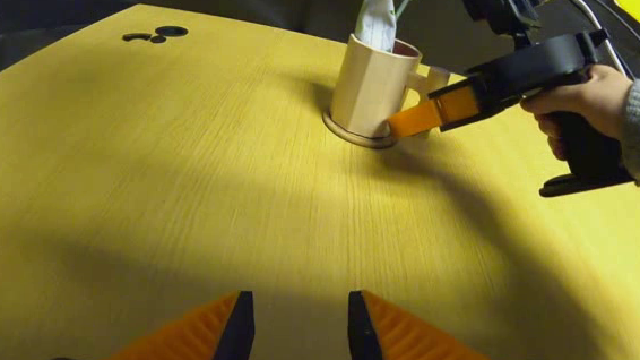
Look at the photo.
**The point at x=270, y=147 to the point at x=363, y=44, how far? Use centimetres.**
14.7 centimetres or so.

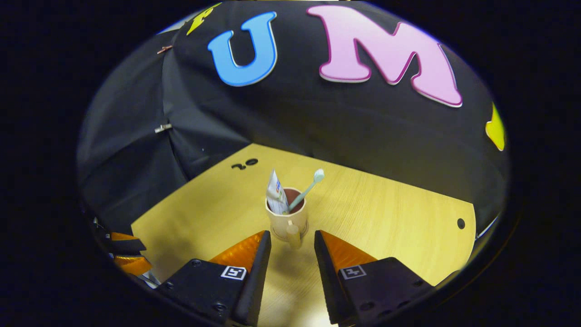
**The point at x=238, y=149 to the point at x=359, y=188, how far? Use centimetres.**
60.2 centimetres or so.

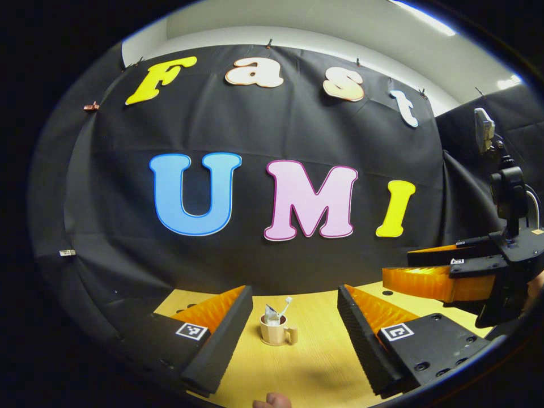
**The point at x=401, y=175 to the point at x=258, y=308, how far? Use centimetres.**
91.4 centimetres or so.

